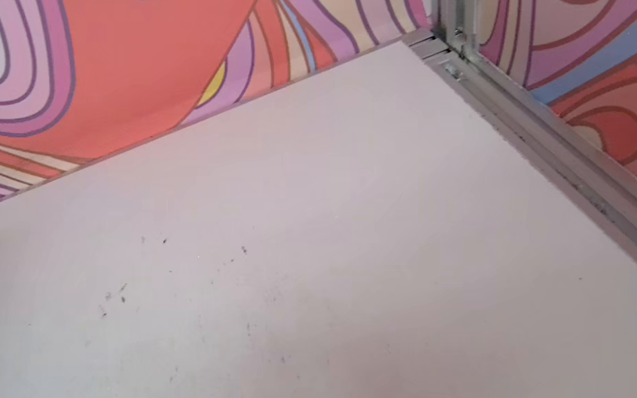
Measured from the camera, the point at (115,258) is 14in away.
The nearer to the camera, of the point at (271,391) and the point at (122,94), is the point at (271,391).
The Euclidean distance from the point at (115,258) to the point at (405,21) measures 15in.
